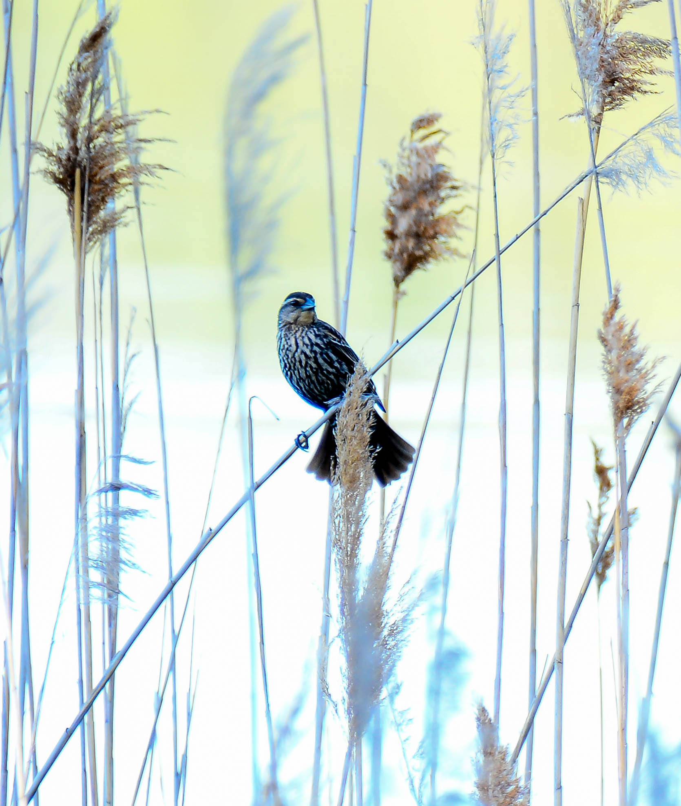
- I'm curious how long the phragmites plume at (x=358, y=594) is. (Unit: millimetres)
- Roughly 255 millimetres
